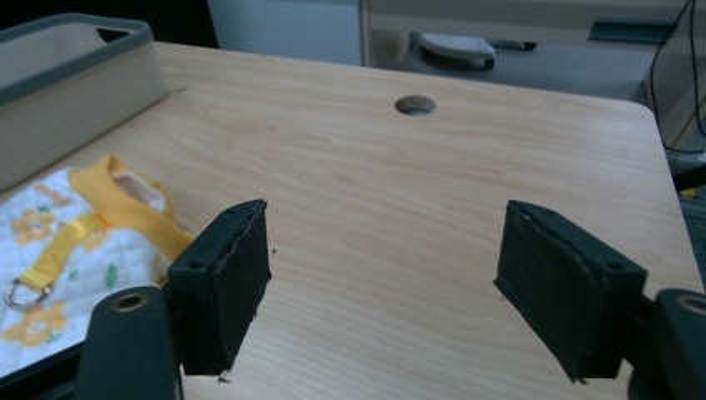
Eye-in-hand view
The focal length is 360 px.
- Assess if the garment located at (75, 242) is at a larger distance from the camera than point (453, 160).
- No
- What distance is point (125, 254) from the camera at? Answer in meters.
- 0.226 m
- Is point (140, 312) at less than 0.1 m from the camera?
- Yes
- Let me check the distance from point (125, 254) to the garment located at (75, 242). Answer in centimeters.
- 3.2 cm
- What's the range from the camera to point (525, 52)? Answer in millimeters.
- 1822 mm
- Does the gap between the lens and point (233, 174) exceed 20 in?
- No
